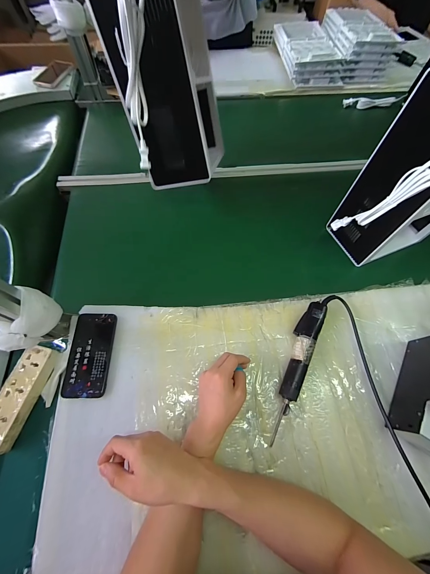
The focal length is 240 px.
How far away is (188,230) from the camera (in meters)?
0.819

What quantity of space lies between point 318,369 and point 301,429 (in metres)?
0.112

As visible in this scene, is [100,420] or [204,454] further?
[100,420]

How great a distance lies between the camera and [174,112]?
44.3 cm

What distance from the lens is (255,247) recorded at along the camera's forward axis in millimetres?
798

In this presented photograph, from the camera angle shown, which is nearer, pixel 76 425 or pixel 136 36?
pixel 136 36

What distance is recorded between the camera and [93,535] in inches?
13.96

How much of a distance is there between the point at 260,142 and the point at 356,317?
974 mm

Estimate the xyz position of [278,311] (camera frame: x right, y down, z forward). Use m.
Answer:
(0.138, 0.053, 0.511)

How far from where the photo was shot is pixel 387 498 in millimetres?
383

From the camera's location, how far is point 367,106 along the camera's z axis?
892 millimetres

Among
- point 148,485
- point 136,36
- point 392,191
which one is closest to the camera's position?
point 148,485

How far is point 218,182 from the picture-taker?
2.506 ft

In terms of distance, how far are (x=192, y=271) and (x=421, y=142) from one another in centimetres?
64.6

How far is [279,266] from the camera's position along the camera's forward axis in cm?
76.8

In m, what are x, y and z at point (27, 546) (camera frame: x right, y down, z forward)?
(-0.281, 0.388, 0.353)

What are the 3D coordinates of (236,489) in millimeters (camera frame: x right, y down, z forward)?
(28, 267, 312)

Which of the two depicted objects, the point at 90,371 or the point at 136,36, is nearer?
the point at 136,36

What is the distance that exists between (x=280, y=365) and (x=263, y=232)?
455 mm

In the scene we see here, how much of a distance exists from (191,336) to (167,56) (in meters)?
0.494

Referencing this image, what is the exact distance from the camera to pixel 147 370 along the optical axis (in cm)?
45.7

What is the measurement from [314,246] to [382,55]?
905 millimetres

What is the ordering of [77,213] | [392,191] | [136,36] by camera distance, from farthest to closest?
[77,213] → [392,191] → [136,36]
